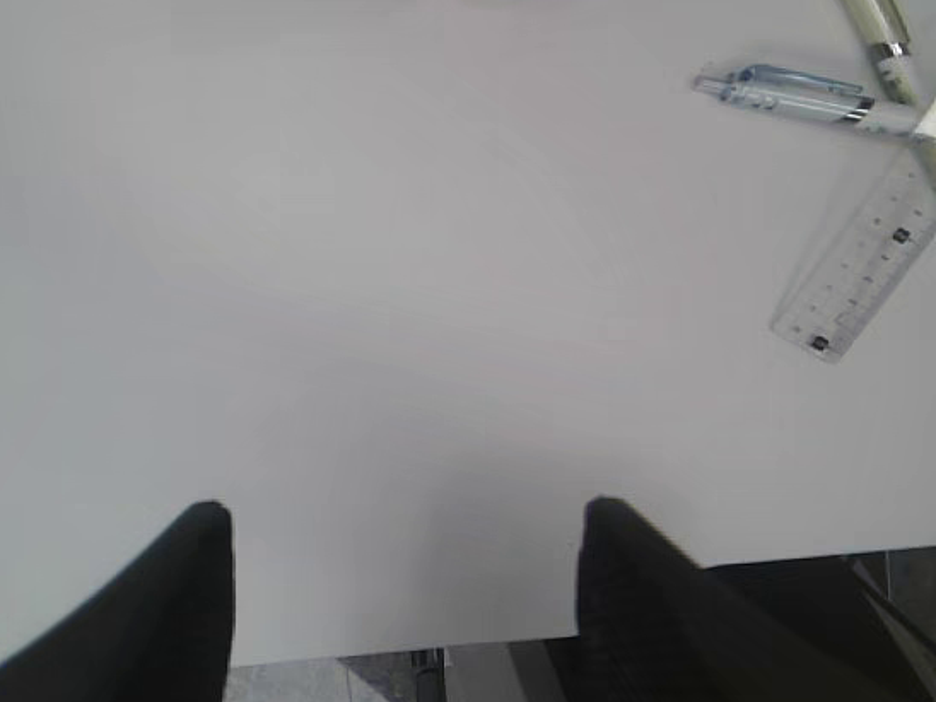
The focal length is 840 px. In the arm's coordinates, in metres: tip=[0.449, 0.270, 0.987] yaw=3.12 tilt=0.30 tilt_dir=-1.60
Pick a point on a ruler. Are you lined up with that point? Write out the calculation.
Ruler: at (865, 263)
Going straight down, the gripper lands at: (397, 379)
Gap right in the picture ≈ 0.183 m
Gap up in the picture ≈ 0.048 m
Picture right, in the arm's axes = (cos(yaw), sin(yaw)) = (cos(3.12), sin(3.12)) = (-1.000, 0.022)
Picture up, in the arm's axes = (-sin(yaw), cos(yaw)) = (-0.022, -1.000)
Move = gap right · picture right + gap up · picture up = 0.183 · (-1.000, 0.022) + 0.048 · (-0.022, -1.000) = (-0.184, -0.044) m
Goal = tip + move = (0.449, 0.270) + (-0.184, -0.044) = (0.265, 0.226) m
Length of the move = √((-0.184)² + (-0.044)²) = 0.189 m
Lined up (within 0.02 m)? 0.189 ≥ 0.02, so no
